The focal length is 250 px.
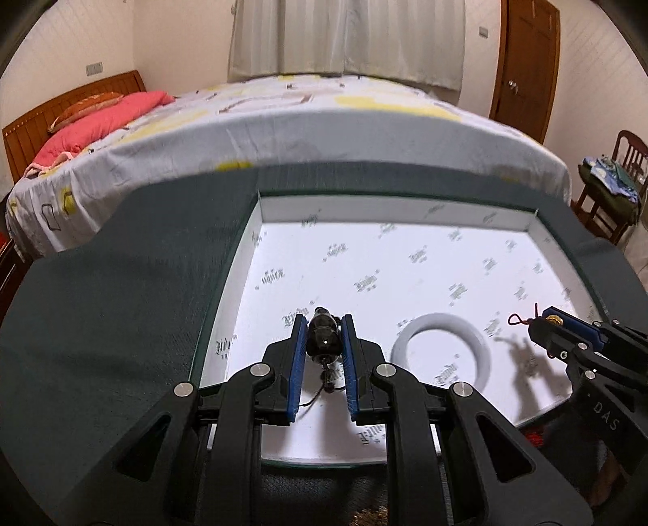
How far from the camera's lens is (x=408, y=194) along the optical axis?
8.88 inches

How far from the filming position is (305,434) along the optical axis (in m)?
0.112

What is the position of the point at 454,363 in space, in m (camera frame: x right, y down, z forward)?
(0.085, 0.067, 0.138)

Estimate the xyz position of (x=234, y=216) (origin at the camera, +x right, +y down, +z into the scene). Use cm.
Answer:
(-10.1, -5.0, 26.4)

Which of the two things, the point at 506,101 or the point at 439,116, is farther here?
the point at 506,101

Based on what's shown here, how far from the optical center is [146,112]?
873 millimetres

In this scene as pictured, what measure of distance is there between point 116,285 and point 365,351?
0.235m

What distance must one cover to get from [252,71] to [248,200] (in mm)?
1615

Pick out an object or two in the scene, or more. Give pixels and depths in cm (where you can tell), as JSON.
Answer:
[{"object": "pale bangle", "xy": [441, 351]}, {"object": "shallow white box", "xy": [260, 210], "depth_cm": 23.1}, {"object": "bed", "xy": [284, 120], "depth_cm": 37.9}, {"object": "dark beaded bracelet", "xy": [324, 341]}, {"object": "chair", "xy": [607, 199]}]

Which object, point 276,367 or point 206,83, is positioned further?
point 206,83

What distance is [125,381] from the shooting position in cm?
12.0

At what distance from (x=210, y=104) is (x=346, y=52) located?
120.5 centimetres

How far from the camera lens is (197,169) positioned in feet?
1.328

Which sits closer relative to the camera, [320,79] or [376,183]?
[376,183]

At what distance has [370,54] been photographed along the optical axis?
1207 millimetres

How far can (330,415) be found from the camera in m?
0.120

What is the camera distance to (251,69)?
1.279 meters

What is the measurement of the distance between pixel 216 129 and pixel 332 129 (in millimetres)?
211
